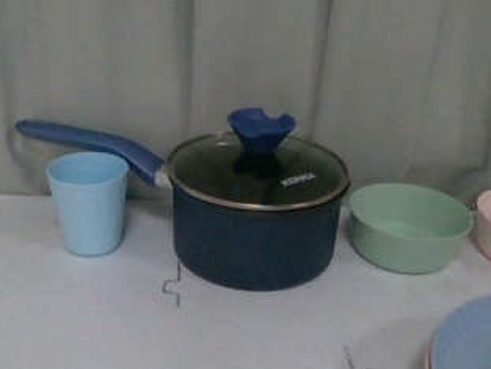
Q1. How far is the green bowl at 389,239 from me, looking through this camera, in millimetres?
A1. 587 millimetres

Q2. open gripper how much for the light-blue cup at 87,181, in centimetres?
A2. 6.5 centimetres

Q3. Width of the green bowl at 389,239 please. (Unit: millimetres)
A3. 113 millimetres

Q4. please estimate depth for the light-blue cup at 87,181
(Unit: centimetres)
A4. 62.8 centimetres

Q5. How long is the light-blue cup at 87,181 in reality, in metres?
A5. 0.103 metres

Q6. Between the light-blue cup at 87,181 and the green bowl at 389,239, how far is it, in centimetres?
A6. 29.9 centimetres

